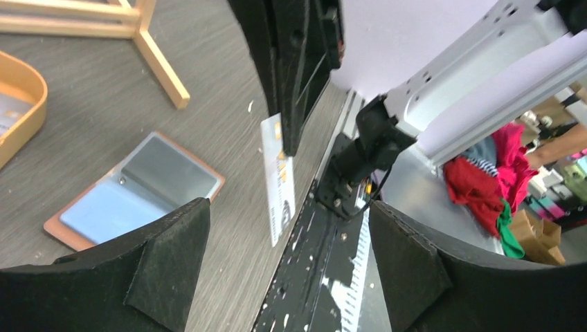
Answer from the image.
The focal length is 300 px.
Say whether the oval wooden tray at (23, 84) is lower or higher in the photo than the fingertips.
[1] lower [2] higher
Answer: 2
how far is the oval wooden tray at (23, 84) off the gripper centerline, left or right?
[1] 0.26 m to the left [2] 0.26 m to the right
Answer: 1
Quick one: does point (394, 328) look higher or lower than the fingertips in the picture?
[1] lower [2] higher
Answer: 1
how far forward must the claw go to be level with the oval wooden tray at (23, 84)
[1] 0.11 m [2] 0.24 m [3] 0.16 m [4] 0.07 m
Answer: 3
